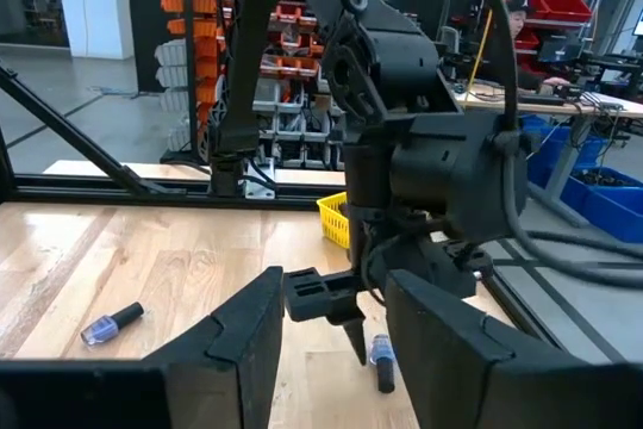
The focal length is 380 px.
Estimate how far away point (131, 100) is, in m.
4.147
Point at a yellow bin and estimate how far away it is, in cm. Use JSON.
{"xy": [334, 221], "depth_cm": 56.2}
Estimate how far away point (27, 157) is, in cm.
266.8
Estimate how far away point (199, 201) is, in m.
0.645
